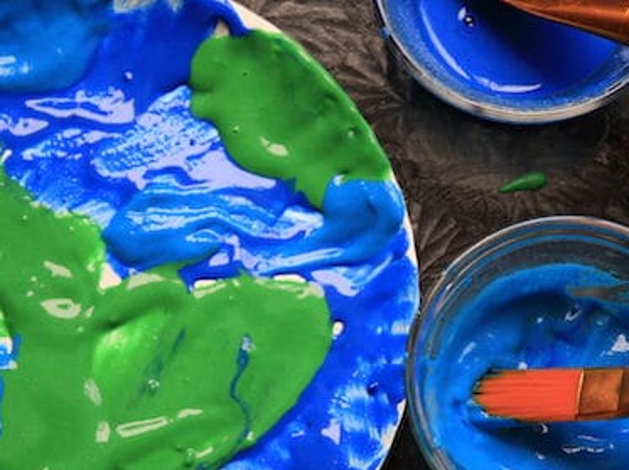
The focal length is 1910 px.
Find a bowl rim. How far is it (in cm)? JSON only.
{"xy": [611, 235], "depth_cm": 53.3}
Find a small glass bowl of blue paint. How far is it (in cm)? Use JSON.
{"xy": [565, 327], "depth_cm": 54.1}
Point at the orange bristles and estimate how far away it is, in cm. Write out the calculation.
Position in the image: (532, 395)
Opposite edges: (474, 395), (579, 395)
Apparent span = 579 - 474 = 105 px
Real span ≈ 2.9 cm
Depth = focal length · real span / apparent span = 1910 · 2.9 / 105 = 52.8 cm
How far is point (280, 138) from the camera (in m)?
0.538
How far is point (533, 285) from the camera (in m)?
0.540
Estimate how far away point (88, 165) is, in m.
0.536
